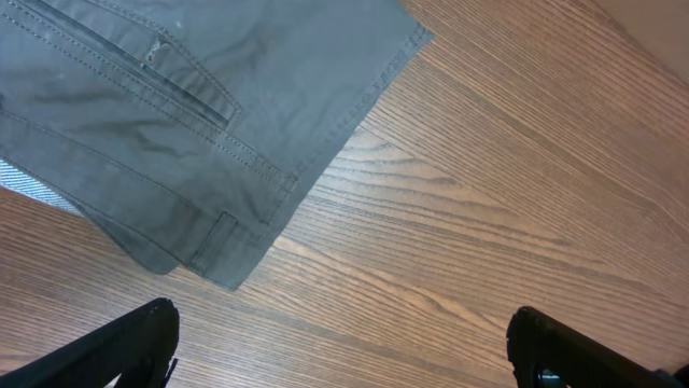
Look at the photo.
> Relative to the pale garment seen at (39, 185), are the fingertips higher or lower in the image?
The fingertips are lower in the image.
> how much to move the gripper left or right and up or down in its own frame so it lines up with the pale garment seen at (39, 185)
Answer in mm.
The gripper should go 213 mm left and 28 mm down.
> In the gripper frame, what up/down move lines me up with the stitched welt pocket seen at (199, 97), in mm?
Move the gripper 29 mm up.
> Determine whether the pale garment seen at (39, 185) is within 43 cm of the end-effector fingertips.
Yep.
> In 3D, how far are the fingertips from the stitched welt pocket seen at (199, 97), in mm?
I'd put it at 191 mm.
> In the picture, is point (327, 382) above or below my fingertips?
Point (327, 382) appears below the fingertips in the picture.
